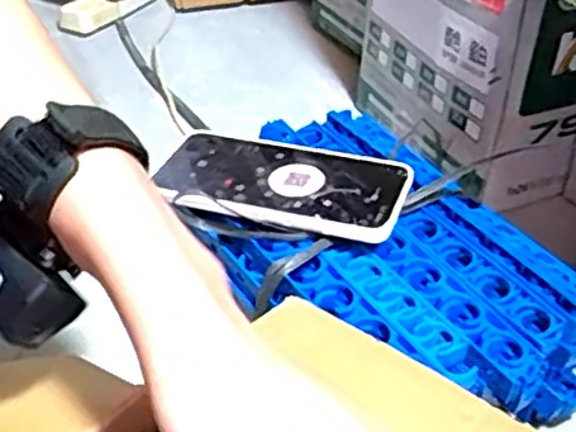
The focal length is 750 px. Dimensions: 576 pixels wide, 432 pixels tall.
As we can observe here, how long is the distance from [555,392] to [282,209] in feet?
0.621

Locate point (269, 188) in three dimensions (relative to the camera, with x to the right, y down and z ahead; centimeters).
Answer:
(-1.2, -1.8, 47.6)

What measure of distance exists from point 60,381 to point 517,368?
229 mm

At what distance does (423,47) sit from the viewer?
61.8 centimetres

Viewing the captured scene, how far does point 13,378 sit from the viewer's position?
0.368m

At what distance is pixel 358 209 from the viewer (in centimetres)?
45.6

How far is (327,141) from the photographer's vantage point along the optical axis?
0.549 metres

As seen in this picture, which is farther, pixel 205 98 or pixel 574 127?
pixel 205 98

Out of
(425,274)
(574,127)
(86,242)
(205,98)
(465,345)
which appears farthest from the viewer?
(205,98)

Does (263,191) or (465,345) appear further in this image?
(263,191)

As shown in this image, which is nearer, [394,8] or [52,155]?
[52,155]

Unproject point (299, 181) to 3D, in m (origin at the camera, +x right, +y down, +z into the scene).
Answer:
(0.007, -0.022, 0.487)

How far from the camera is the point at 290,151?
510mm

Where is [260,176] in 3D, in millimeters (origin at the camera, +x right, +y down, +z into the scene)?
(-18, -26, 486)

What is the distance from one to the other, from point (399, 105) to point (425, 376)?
356 millimetres

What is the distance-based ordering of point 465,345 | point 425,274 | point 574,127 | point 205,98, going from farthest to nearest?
point 205,98 → point 574,127 → point 425,274 → point 465,345

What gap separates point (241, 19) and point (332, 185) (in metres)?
0.524

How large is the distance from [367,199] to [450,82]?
7.25 inches

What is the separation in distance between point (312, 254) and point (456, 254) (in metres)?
0.090

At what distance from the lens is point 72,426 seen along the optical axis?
1.071ft

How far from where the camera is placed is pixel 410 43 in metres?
0.635

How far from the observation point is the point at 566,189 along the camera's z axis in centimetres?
64.7

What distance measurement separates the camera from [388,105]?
69.5cm
